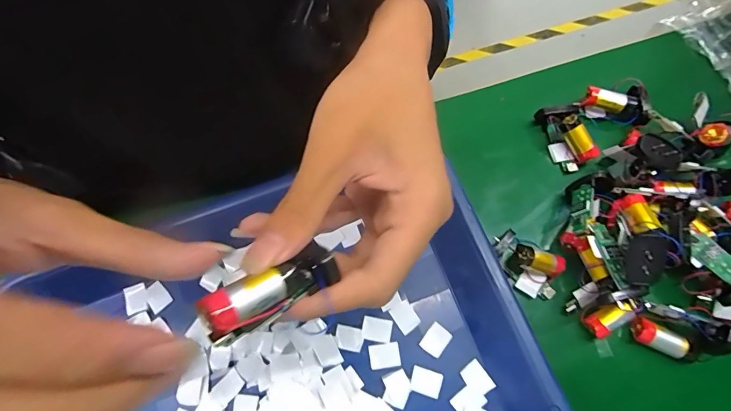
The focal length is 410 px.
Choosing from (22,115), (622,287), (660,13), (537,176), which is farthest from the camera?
(660,13)

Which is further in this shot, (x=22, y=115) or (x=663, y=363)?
(x=663, y=363)

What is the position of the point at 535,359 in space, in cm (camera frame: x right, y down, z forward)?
(10.3, 9.3, 25.0)

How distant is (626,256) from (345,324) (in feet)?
0.602

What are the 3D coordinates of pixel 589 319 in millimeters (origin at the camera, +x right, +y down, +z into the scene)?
(149, 76, 273)

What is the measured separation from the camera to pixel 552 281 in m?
0.291

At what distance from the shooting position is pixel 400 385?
27.1 centimetres

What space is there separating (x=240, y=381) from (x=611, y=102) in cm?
34.1

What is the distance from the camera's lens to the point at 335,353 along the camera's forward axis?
0.922ft

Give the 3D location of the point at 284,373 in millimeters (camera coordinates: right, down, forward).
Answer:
(-54, 112, 275)

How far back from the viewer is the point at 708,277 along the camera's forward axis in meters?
0.278

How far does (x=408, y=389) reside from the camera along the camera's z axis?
0.270 meters

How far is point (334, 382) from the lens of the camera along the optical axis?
0.275 m

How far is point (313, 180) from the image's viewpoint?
17.3 cm

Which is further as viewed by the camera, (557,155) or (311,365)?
(557,155)

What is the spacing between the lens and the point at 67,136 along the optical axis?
0.236m

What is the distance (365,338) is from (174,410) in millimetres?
136

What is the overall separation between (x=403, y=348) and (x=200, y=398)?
5.51 inches

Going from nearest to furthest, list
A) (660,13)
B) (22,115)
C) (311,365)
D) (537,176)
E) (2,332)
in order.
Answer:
(2,332)
(22,115)
(311,365)
(537,176)
(660,13)

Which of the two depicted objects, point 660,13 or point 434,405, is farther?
point 660,13

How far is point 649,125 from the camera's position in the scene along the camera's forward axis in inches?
12.60

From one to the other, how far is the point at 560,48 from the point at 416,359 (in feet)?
4.385

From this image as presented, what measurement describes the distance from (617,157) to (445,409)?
8.70 inches
